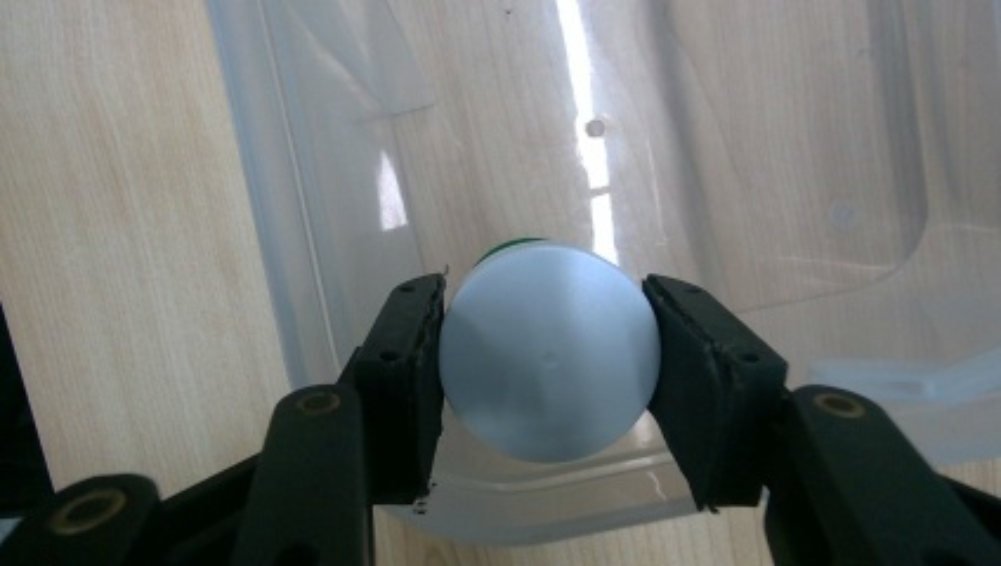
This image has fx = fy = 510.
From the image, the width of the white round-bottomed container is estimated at 0.039 metres.
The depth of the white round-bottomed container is 0.089 metres.
